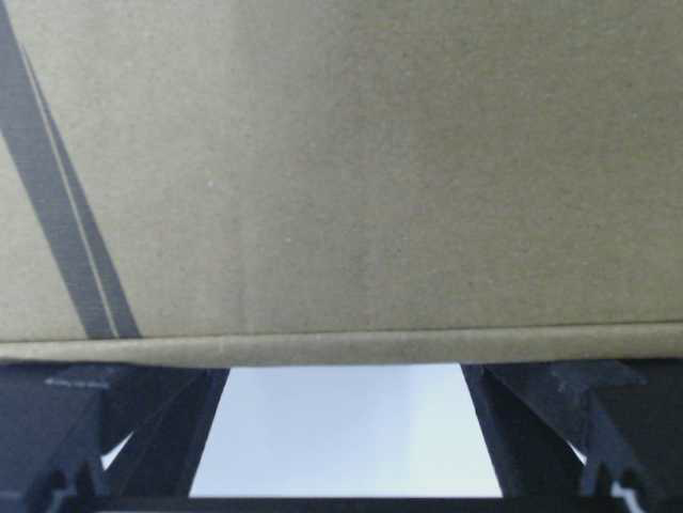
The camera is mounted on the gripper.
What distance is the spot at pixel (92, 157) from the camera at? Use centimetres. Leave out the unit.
8.6
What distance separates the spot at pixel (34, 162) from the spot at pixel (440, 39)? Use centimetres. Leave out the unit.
5.2
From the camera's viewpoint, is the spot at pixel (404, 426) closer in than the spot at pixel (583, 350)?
No
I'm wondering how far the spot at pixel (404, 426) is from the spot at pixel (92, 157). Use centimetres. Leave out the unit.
27.1
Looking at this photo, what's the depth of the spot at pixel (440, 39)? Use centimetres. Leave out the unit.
7.9
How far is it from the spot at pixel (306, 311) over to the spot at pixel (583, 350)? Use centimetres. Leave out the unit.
3.8
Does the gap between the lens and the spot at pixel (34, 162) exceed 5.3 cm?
Yes
